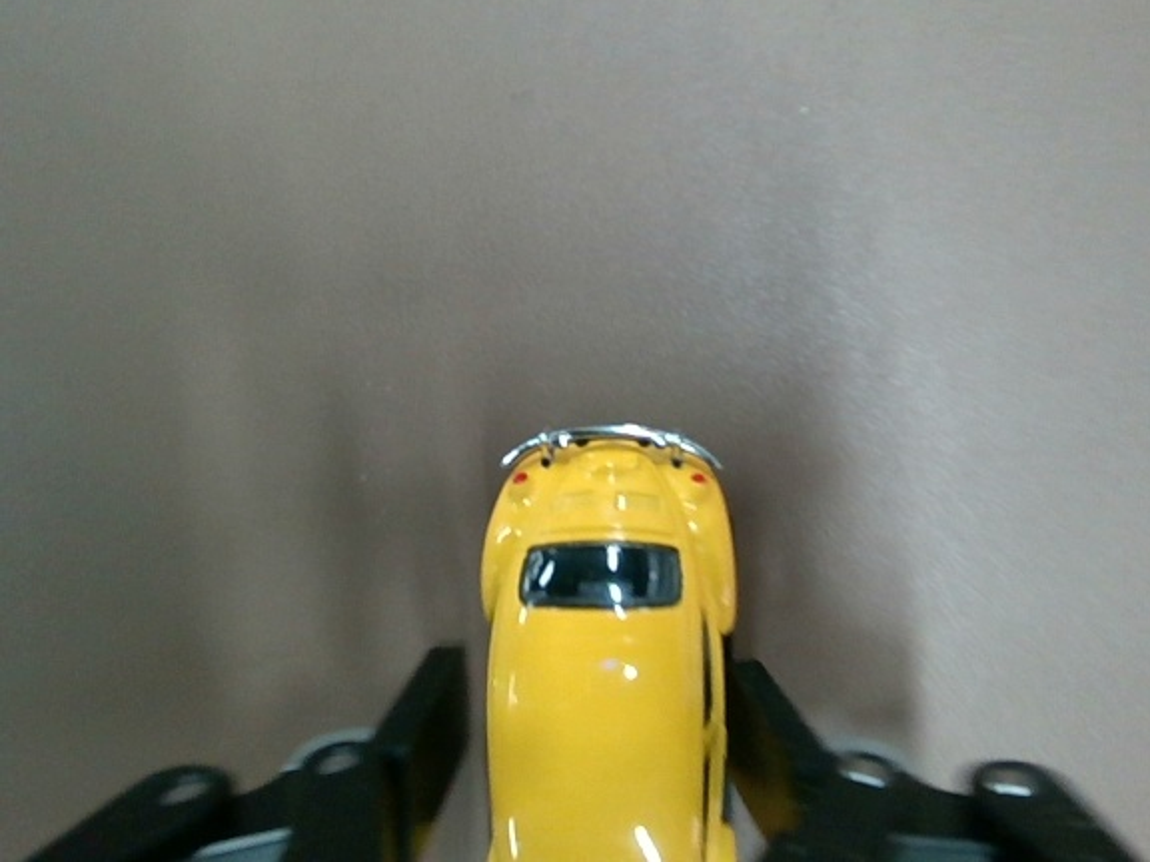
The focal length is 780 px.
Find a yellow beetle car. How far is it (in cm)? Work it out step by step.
Pixel: (609, 563)
Endpoints: (492, 642), (721, 642)
Apparent size = 721 − 492 = 229 px
Physical size ≈ 3.9 cm
Depth = focal length × physical size ÷ apparent size = 780 × 3.9 ÷ 229 = 13.3 cm
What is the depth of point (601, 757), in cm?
12.3
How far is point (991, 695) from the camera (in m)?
0.147
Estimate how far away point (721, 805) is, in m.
0.131
